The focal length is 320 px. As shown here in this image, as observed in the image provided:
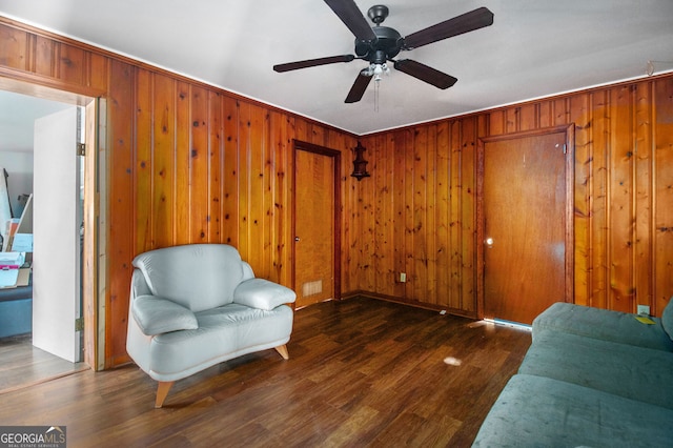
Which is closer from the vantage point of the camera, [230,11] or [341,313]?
[230,11]

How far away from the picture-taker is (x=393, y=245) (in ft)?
14.8

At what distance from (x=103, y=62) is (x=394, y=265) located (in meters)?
3.82

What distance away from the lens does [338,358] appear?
8.76 feet

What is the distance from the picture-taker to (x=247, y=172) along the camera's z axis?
339 centimetres

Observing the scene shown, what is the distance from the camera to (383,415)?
190 centimetres

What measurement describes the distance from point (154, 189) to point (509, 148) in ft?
12.0

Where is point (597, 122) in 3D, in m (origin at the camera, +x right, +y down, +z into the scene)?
(2.52, -0.98, 3.05)

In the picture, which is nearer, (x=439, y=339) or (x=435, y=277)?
(x=439, y=339)

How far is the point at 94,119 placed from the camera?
242 cm

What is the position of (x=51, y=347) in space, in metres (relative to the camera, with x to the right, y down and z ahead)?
(-2.43, 1.05, 2.68)

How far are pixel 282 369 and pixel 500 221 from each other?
2820 mm

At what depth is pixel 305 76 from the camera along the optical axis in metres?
2.84

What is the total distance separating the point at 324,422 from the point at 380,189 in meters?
3.36

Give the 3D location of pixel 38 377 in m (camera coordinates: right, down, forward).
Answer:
(-2.15, 1.10, 2.27)

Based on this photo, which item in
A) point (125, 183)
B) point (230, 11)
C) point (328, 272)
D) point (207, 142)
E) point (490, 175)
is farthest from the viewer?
point (328, 272)

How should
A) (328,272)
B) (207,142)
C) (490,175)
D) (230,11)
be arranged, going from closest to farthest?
(230,11) < (207,142) < (490,175) < (328,272)

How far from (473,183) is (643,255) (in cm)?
164

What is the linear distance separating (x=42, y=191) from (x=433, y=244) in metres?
4.12

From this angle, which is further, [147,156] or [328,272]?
[328,272]

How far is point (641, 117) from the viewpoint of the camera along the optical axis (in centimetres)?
285

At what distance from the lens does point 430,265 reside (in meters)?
4.14

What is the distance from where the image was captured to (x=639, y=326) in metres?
1.92
